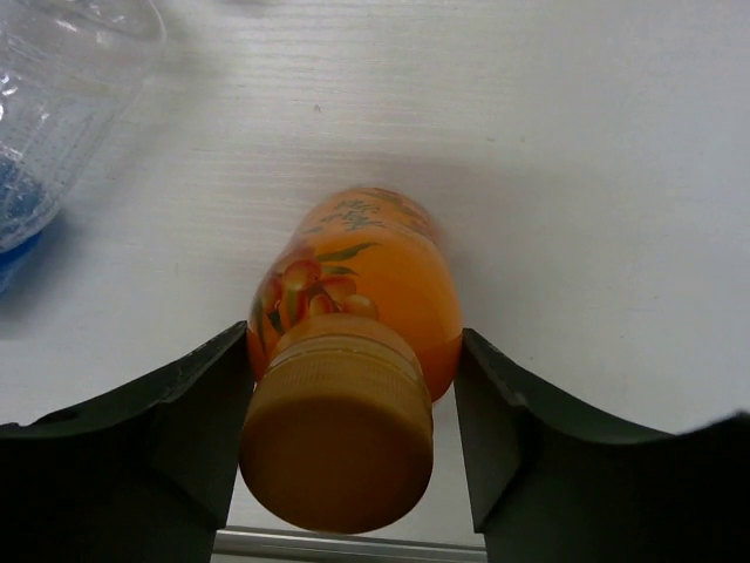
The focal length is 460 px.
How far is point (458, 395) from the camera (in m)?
0.138
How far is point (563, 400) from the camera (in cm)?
8.7
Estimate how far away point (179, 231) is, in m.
0.196
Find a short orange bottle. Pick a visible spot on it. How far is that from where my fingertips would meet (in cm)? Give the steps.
Where the fingertips would meet: pixel (355, 339), depth ≈ 14.9 cm
Short orange bottle: pixel (355, 323), depth ≈ 10.2 cm
Forward = object depth - fingertip depth = 10.2 - 14.9 = -4.7 cm
Right of the fingertips ≈ 0.2 cm
Down from the fingertips ≈ -0.9 cm
Distance = sqrt(forward^2 + right^2 + down^2) = sqrt((-4.7)^2 + 0.2^2 + (-0.9)^2) = 4.8 cm
